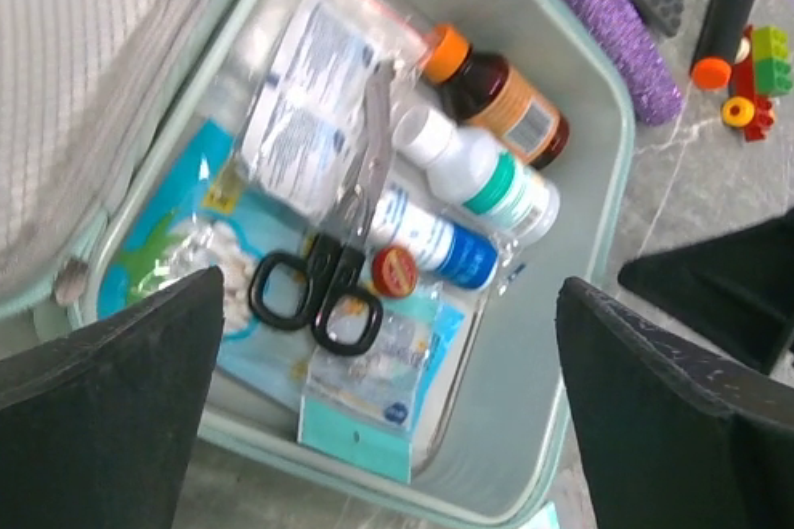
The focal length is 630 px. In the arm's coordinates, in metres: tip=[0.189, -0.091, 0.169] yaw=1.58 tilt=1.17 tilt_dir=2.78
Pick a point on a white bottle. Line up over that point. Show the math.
White bottle: pixel (473, 173)
Going straight down, the gripper lands at: (195, 294)
Error right in the picture ≈ 0.139 m
Error up in the picture ≈ 0.066 m
Picture right, in the arm's axes = (cos(yaw), sin(yaw)) = (cos(1.58), sin(1.58)) = (-0.009, 1.000)
Picture up, in the arm's axes = (-sin(yaw), cos(yaw)) = (-1.000, -0.009)
Move = error right × picture right + error up × picture up = 0.139 × (-0.009, 1.000) + 0.066 × (-1.000, -0.009) = (-0.067, 0.138) m
Target = tip + move = (0.189, -0.091) + (-0.067, 0.138) = (0.122, 0.047) m
Distance to move = √((-0.067)² + 0.138²) = 0.153 m
Lined up before moving (within 0.02 m)? 0.153 ≥ 0.02, so no
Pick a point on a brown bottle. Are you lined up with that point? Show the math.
Brown bottle: pixel (485, 93)
Going straight down, the gripper lands at: (195, 294)
Error right in the picture ≈ 0.149 m
Error up in the picture ≈ 0.113 m
Picture right, in the arm's axes = (cos(yaw), sin(yaw)) = (cos(1.58), sin(1.58)) = (-0.009, 1.000)
Picture up, in the arm's axes = (-sin(yaw), cos(yaw)) = (-1.000, -0.009)
Move = error right × picture right + error up × picture up = 0.149 × (-0.009, 1.000) + 0.113 × (-1.000, -0.009) = (-0.114, 0.148) m
Target = tip + move = (0.189, -0.091) + (-0.114, 0.148) = (0.075, 0.057) m
Distance to move = √((-0.114)² + 0.148²) = 0.187 m
Lined up (within 0.02 m)? 0.187 ≥ 0.02, so no
